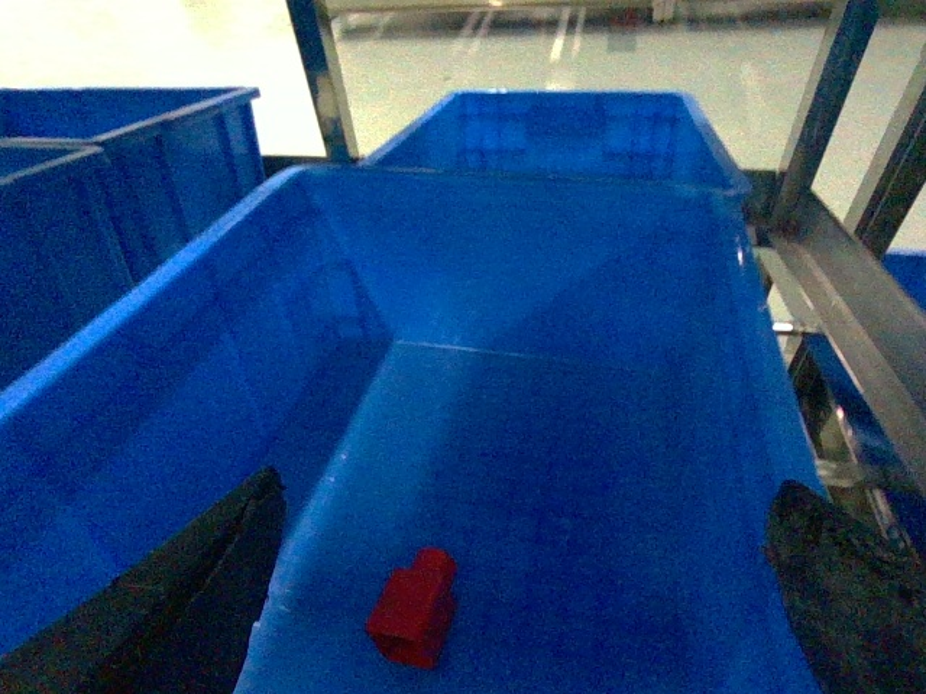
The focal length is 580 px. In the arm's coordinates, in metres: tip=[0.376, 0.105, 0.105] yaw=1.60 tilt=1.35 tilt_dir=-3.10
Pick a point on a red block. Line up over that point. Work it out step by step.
Red block: at (413, 613)
Going straight down, the gripper lands: below the image
Offset right in the image ≈ -0.057 m
Offset up in the image ≈ 0.068 m
Image right, in the arm's axes = (cos(yaw), sin(yaw)) = (cos(1.60), sin(1.60)) = (-0.029, 1.000)
Image up, in the arm's axes = (-sin(yaw), cos(yaw)) = (-1.000, -0.029)
Move = offset right × image right + offset up × image up = -0.057 × (-0.029, 1.000) + 0.068 × (-1.000, -0.029) = (-0.066, -0.059) m
Goal = tip + move = (0.376, 0.105) + (-0.066, -0.059) = (0.310, 0.046) m
Distance to move = √((-0.066)² + (-0.059)²) = 0.089 m
Lined up already (within 0.02 m)? 0.089 ≥ 0.02, so no
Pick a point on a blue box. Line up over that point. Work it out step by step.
Blue box: at (518, 375)
Going straight down, the gripper lands: below the image
Offset right in the image ≈ 0.006 m
Offset up in the image ≈ 0.295 m
Image right, in the arm's axes = (cos(yaw), sin(yaw)) = (cos(1.60), sin(1.60)) = (-0.029, 1.000)
Image up, in the arm's axes = (-sin(yaw), cos(yaw)) = (-1.000, -0.029)
Move = offset right × image right + offset up × image up = 0.006 × (-0.029, 1.000) + 0.295 × (-1.000, -0.029) = (-0.295, -0.003) m
Goal = tip + move = (0.376, 0.105) + (-0.295, -0.003) = (0.081, 0.102) m
Distance to move = √((-0.295)² + (-0.003)²) = 0.295 m
Lined up already (within 0.02 m)? 0.295 ≥ 0.02, so no
